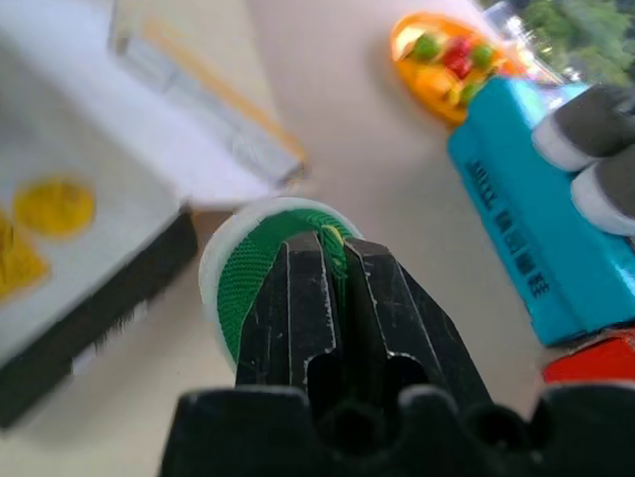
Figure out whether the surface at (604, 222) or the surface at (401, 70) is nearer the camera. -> surface at (604, 222)
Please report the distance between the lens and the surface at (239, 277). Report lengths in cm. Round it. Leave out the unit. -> 11
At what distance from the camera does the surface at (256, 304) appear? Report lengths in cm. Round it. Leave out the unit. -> 7
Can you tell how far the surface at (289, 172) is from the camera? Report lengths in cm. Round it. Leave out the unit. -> 33
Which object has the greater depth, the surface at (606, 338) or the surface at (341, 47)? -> surface at (341, 47)
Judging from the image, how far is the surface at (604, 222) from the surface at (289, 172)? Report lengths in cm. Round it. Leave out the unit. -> 22
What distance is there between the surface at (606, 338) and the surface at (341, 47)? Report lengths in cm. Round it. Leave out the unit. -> 36
